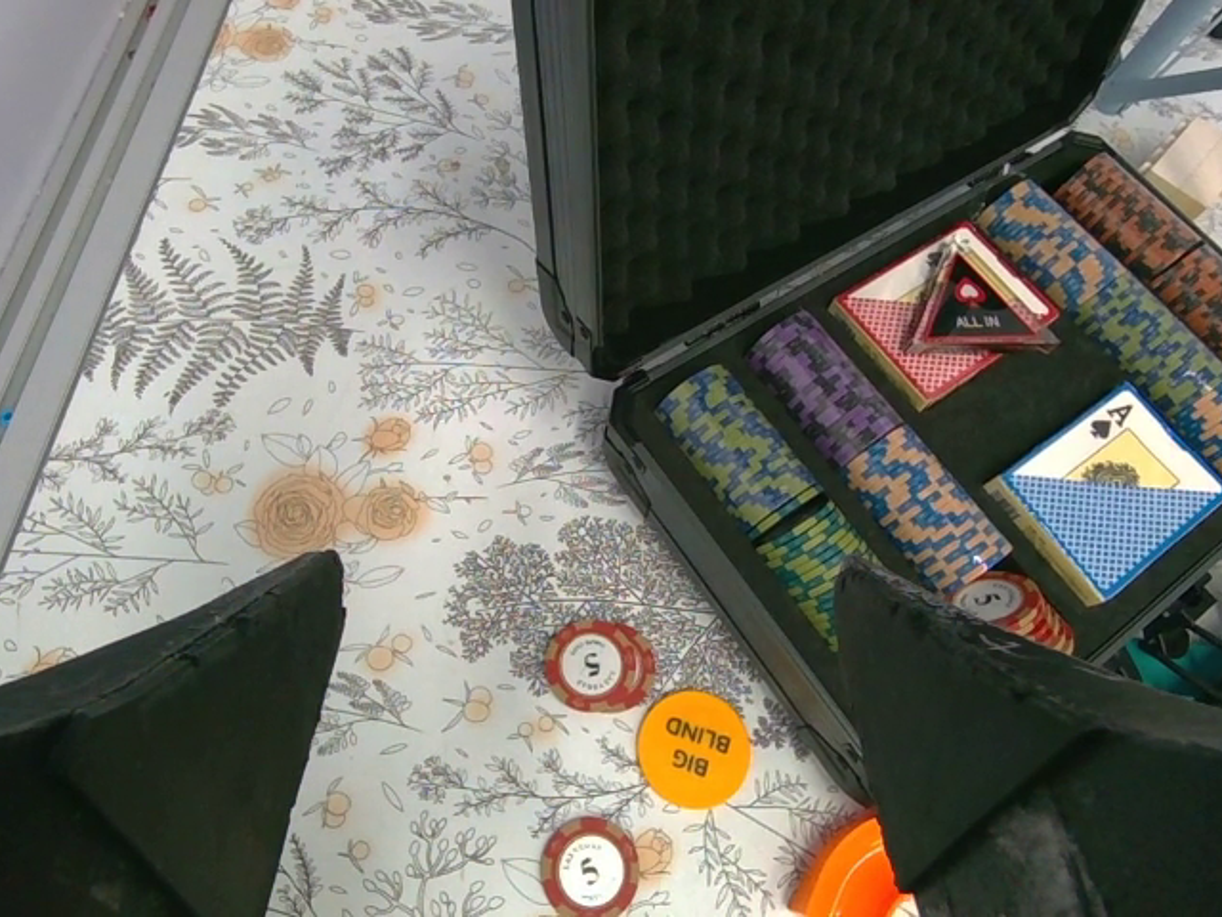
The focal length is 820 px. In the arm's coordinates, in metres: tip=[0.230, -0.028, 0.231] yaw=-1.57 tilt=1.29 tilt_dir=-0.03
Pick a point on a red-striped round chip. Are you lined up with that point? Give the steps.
Red-striped round chip: pixel (592, 860)
Where the gripper would land if it went straight down: (535, 720)
Gap right in the image: about 0.024 m
Gap up in the image: about -0.055 m
Image right, in the arm's axes = (cos(yaw), sin(yaw)) = (cos(-1.57), sin(-1.57)) = (0.001, -1.000)
Image up, in the arm's axes = (-sin(yaw), cos(yaw)) = (1.000, 0.001)
Move = gap right * image right + gap up * image up = 0.024 * (0.001, -1.000) + (-0.055) * (1.000, 0.001) = (-0.055, -0.024) m
Goal = tip + move = (0.230, -0.028) + (-0.055, -0.024) = (0.175, -0.052) m
Distance to move = sqrt((-0.055)^2 + (-0.024)^2) = 0.060 m
Lined up (within 0.02 m)? 0.060 >= 0.02, so no
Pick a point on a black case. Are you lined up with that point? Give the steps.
Black case: pixel (772, 138)
Where the gripper would land if it went straight down: (535, 720)
Gap right in the image: about 0.087 m
Gap up in the image: about 0.220 m
Image right, in the arm's axes = (cos(yaw), sin(yaw)) = (cos(-1.57), sin(-1.57)) = (0.001, -1.000)
Image up, in the arm's axes = (-sin(yaw), cos(yaw)) = (1.000, 0.001)
Move = gap right * image right + gap up * image up = 0.087 * (0.001, -1.000) + 0.220 * (1.000, 0.001) = (0.220, -0.087) m
Goal = tip + move = (0.230, -0.028) + (0.220, -0.087) = (0.450, -0.115) m
Distance to move = sqrt(0.220^2 + (-0.087)^2) = 0.237 m
Lined up (within 0.02 m)? 0.237 >= 0.02, so no
